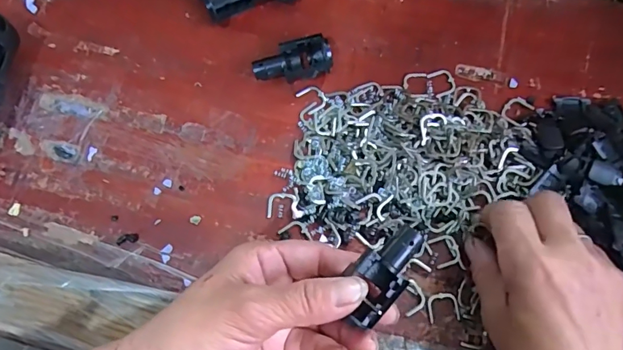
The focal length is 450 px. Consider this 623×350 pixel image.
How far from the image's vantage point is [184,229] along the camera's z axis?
0.287 meters

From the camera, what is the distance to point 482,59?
31.9 cm

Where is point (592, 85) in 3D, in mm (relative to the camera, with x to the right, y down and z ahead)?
(195, -62, 312)

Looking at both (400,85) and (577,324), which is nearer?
(577,324)

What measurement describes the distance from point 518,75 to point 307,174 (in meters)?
0.165

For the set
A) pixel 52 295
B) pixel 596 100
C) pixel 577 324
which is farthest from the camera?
pixel 596 100

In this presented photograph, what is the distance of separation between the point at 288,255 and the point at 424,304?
0.100m

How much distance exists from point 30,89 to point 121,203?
0.112 meters

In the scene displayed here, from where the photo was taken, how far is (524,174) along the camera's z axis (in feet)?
0.939

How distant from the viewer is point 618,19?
32.1 cm

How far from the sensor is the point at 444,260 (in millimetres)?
279

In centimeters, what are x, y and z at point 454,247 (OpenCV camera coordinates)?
(8.9, 4.5, 28.0)

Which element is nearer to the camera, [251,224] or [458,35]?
[251,224]

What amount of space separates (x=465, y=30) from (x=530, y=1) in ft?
0.178

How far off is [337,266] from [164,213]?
0.128 metres

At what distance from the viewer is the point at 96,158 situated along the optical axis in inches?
11.91

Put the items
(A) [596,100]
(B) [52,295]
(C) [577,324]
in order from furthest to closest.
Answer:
(A) [596,100]
(B) [52,295]
(C) [577,324]

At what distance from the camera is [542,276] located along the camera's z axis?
0.691ft

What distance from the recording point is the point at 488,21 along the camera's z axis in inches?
12.88

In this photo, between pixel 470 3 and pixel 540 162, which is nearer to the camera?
pixel 540 162

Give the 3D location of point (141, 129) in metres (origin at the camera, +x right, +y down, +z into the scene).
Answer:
(-0.117, -0.031, 0.308)

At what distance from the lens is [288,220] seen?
28.7cm

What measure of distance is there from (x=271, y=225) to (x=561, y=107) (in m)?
0.210
